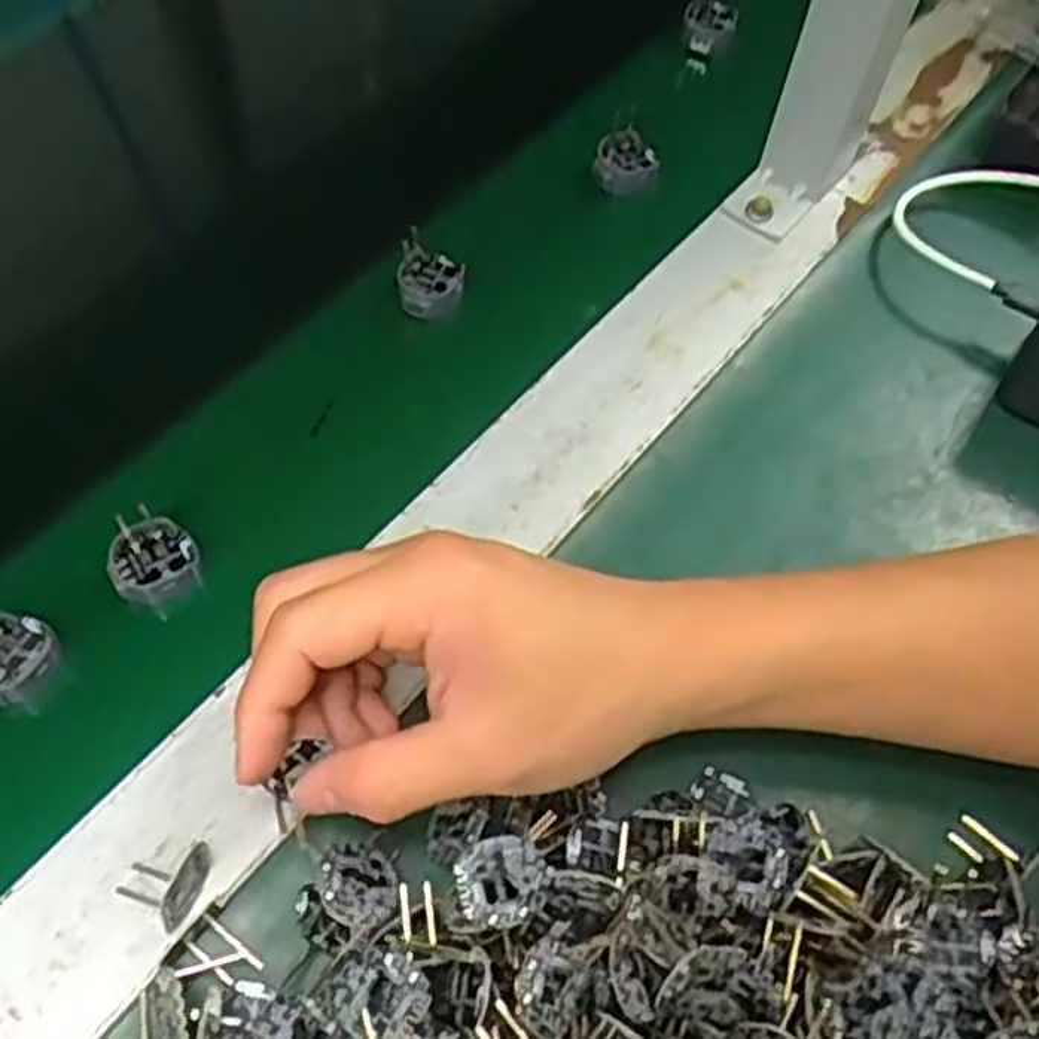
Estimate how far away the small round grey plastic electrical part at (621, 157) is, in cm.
47.4
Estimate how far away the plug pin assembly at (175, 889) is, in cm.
30.6
